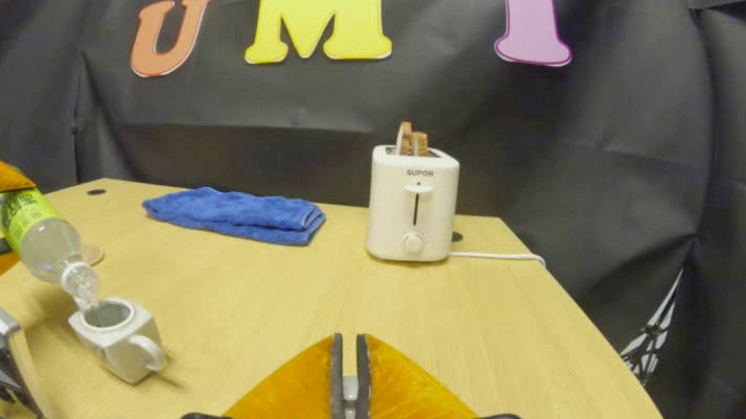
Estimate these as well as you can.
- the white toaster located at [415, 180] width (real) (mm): 124
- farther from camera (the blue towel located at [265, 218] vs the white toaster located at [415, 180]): blue towel
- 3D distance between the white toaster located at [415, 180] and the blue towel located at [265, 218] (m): 0.278
